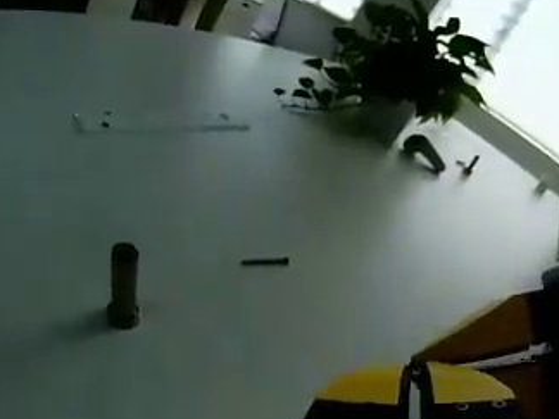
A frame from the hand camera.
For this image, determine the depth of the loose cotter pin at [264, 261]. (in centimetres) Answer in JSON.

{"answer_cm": 36.5}

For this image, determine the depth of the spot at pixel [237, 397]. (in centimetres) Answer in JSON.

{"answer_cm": 23.8}

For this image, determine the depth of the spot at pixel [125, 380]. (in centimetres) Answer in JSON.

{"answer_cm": 21.6}

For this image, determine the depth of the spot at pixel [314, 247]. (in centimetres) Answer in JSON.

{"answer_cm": 41.8}

